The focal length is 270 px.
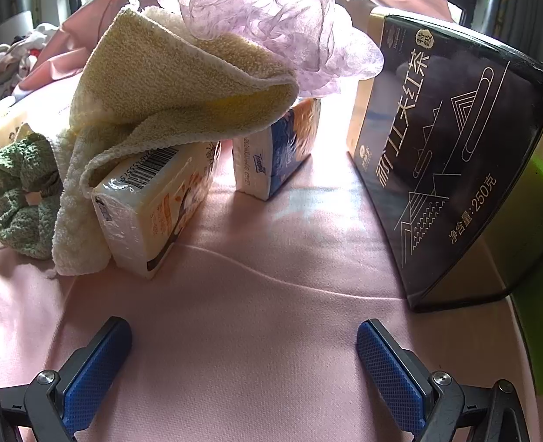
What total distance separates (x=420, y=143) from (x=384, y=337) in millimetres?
86

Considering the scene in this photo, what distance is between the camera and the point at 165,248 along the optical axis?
118mm

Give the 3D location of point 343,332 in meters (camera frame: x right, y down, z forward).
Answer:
(0.032, 0.048, 0.107)

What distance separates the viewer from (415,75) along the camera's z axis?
103 mm

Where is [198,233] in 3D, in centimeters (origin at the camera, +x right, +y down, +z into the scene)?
(-3.8, 0.6, 13.6)

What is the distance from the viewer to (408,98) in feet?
0.37

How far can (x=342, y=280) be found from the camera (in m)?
0.13

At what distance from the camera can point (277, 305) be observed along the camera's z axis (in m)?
0.11

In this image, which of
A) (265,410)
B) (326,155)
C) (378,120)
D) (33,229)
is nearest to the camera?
(265,410)

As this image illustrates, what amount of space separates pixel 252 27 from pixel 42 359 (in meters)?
0.17

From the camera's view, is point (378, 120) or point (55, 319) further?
point (378, 120)

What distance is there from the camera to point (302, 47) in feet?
0.29

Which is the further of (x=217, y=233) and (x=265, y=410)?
(x=217, y=233)

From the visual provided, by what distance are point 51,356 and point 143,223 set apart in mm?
78

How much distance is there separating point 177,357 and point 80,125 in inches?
5.32

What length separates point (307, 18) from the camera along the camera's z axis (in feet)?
0.27

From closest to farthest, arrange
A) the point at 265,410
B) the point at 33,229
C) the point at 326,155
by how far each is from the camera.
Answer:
the point at 265,410 < the point at 33,229 < the point at 326,155

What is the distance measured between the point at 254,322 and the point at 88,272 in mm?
79

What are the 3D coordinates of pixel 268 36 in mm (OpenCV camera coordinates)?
(1, -74, 90)

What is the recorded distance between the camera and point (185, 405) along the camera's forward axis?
3.09 inches

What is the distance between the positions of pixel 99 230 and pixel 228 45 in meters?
0.10

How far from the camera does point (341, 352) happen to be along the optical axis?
0.330ft
